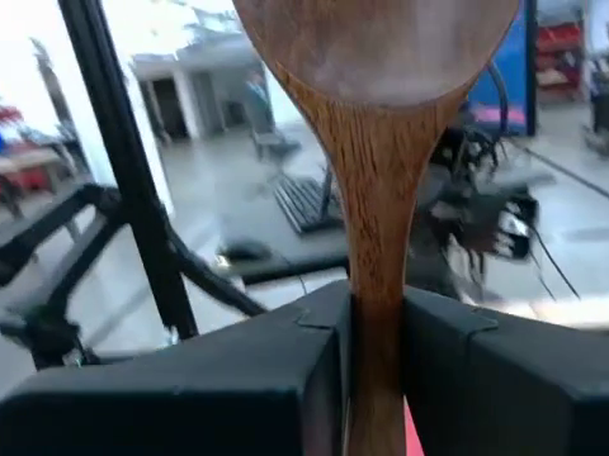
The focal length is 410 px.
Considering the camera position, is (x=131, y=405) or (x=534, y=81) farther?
(x=534, y=81)

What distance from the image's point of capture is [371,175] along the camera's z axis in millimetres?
83

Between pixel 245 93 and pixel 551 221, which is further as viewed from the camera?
pixel 245 93

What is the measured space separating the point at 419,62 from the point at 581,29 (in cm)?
587.2

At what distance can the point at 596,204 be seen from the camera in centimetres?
317.9

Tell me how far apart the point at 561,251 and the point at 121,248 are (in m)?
3.734

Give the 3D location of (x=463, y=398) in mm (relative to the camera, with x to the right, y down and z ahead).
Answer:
(24, 26, 60)

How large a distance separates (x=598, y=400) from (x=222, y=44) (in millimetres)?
5619

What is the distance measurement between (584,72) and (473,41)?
587.4 cm

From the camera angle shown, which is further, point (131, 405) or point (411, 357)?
point (411, 357)

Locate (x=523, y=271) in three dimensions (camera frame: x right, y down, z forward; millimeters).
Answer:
(1351, 270, 2432)

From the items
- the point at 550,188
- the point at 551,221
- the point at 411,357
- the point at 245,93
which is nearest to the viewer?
the point at 411,357

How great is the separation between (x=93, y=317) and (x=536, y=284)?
280.3 centimetres

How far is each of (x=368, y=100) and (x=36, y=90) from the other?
203.50 inches

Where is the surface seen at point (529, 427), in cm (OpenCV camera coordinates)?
(2.5, 2.2, 4.4)

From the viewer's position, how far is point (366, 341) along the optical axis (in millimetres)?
88

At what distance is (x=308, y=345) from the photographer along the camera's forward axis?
0.052m

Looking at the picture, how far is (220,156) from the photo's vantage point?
5606 millimetres

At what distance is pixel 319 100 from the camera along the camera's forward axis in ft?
0.268

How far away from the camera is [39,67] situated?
13.722 ft

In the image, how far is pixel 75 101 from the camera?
155.43 inches

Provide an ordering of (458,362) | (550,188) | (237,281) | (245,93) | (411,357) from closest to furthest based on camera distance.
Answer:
(458,362) < (411,357) < (237,281) < (550,188) < (245,93)

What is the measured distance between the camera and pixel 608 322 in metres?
0.595
